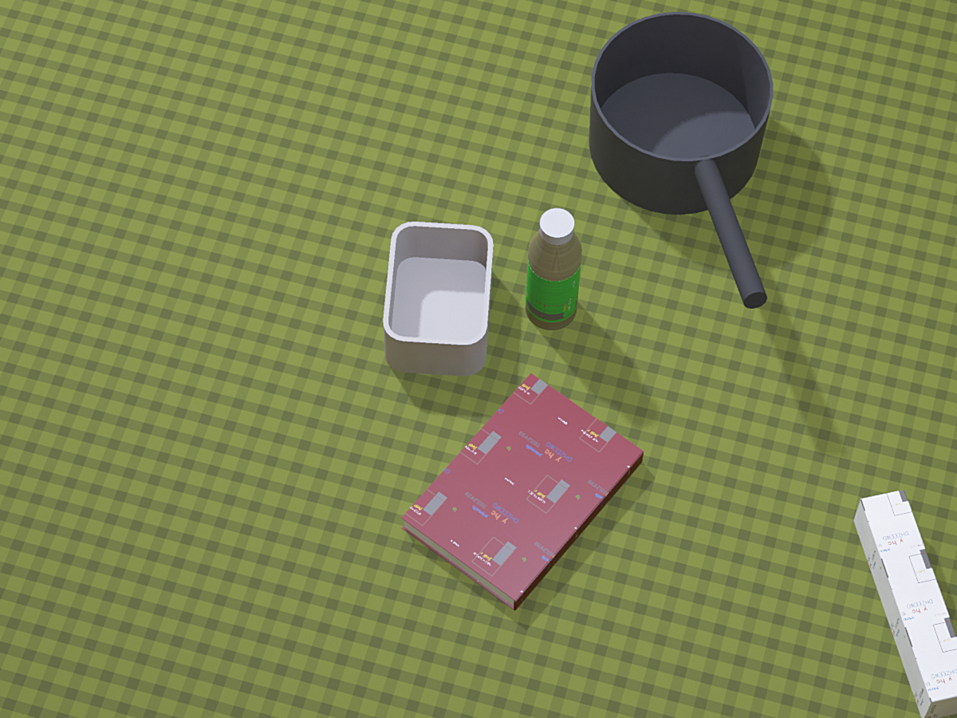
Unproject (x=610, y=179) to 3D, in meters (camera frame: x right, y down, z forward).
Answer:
(0.125, -0.170, 2.402)

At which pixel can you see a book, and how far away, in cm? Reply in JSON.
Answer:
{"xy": [522, 491], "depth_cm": 223.2}

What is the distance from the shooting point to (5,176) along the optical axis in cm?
241.3

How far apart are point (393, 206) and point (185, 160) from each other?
0.206 m

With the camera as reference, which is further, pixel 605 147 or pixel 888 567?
pixel 605 147

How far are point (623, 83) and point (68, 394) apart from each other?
24.29 inches

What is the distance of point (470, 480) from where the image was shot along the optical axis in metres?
2.236

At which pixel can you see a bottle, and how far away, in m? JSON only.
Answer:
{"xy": [553, 272], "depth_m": 2.247}

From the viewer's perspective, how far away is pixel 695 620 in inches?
86.48

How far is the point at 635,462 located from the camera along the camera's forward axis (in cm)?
224.9

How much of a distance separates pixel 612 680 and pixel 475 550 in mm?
163

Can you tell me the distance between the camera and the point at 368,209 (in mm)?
2399

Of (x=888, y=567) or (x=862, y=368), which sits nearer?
(x=888, y=567)

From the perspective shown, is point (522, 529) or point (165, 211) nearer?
point (522, 529)

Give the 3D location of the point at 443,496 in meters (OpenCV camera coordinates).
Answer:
(-0.031, 0.121, 2.228)

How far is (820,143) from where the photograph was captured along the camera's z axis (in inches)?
96.14

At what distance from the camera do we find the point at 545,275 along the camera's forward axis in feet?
7.399

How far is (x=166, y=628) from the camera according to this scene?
218.7cm

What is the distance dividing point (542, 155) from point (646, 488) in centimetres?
36.6
